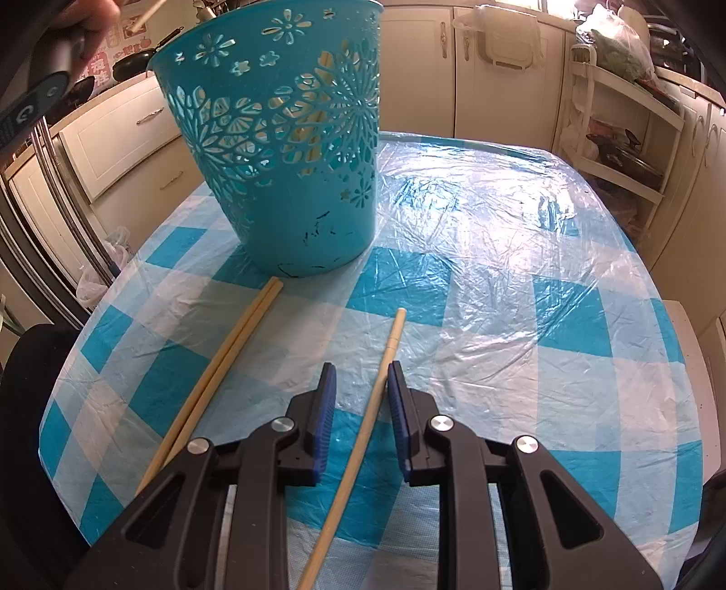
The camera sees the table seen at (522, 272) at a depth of 160 mm.
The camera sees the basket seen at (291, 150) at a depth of 108 mm.
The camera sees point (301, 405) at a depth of 90 mm.
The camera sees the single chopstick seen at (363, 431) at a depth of 112 mm.
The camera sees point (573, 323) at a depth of 130 mm.
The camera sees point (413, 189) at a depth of 232 mm.
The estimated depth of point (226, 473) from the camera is 62 mm.
